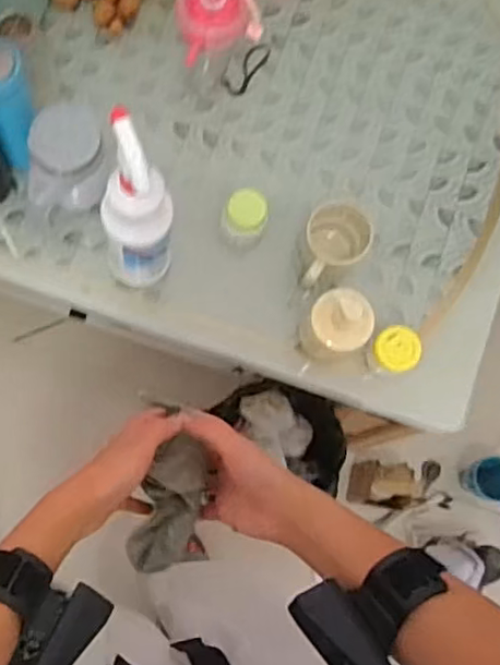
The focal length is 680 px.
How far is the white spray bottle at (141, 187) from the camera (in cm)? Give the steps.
Edges: (133, 120), (119, 278)
Physical span ≈ 18.8 cm
Apparent span = √((133 - 119)² + (278 - 120)²) = 159 px
Depth = focal length × physical span / apparent span = 680 × 18.8 / 159 = 80.4 cm
